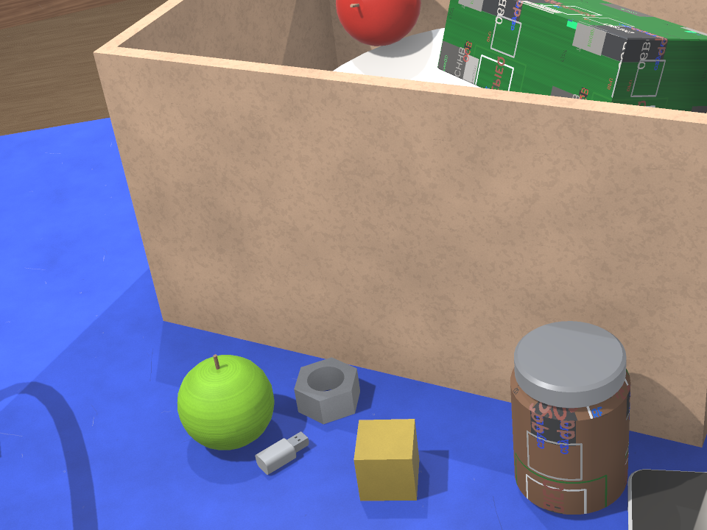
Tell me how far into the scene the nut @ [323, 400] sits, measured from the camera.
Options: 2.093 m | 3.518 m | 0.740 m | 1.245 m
0.740 m
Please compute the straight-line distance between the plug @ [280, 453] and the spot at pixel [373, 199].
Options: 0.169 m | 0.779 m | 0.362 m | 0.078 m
0.169 m
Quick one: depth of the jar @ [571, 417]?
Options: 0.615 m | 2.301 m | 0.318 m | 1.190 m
0.615 m
